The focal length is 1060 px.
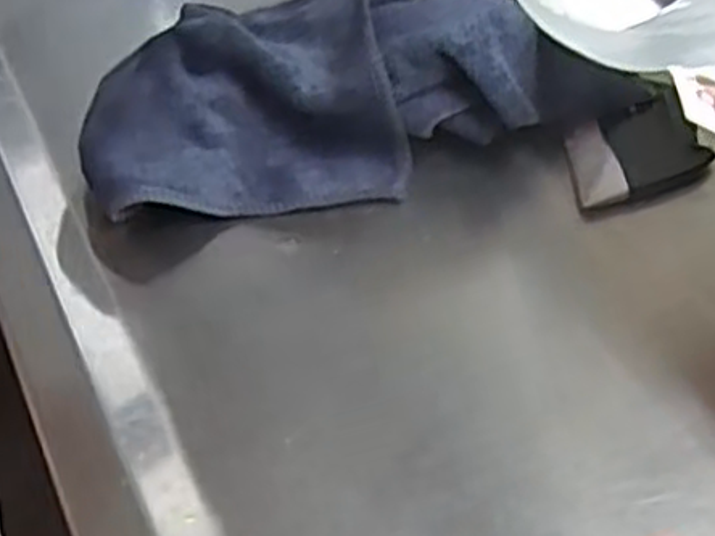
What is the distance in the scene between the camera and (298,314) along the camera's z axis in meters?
0.416

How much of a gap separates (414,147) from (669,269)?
0.395ft

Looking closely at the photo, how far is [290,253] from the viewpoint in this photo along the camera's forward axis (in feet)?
1.453

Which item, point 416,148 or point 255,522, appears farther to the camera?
point 416,148

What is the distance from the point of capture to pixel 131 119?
0.457 meters

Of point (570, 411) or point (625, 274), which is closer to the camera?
point (570, 411)

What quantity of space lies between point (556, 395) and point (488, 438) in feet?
0.102

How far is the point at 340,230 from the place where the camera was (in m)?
0.447

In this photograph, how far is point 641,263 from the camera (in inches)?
16.53

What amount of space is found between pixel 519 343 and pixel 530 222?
0.064m

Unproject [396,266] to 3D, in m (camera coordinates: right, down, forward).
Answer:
(0.016, -0.001, 0.427)

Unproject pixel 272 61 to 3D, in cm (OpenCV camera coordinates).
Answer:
(-3.6, -8.8, 44.9)

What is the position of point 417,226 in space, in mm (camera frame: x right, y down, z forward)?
(25, -18, 443)

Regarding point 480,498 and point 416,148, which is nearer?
point 480,498

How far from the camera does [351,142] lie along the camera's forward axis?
1.513 feet

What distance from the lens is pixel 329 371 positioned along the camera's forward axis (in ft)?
1.288

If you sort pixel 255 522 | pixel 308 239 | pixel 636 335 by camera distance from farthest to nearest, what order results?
1. pixel 308 239
2. pixel 636 335
3. pixel 255 522

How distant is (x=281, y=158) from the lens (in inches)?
18.33

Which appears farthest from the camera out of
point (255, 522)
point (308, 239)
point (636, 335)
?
point (308, 239)

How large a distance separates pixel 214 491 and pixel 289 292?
0.302ft

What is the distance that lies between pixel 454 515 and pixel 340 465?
4.2 cm

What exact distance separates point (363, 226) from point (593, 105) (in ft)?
0.377

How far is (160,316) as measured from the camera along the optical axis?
434 millimetres
